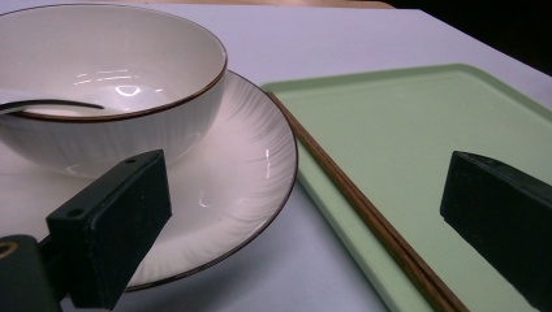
Tell me whether pixel (439, 100) is closer to the camera than pixel (439, 60). Return a boolean.
=> true
Find how much deeper pixel (432, 91) is than the tray located at (402, 130) in this image.
=> Pixel (432, 91) is 7.2 centimeters farther back.
Please verify whether the lens is less than 8 centimeters from the plate located at (248, 161). Return a boolean.
=> false
From where this photo was taken, how far away is pixel (332, 221)?
=> The camera is 17.4 centimeters from pixel (332, 221).
How far would I have to move to get from the plate located at (248, 161) to the tray located at (402, 130) in a straight line?
=> It comes to 16.4 centimeters.
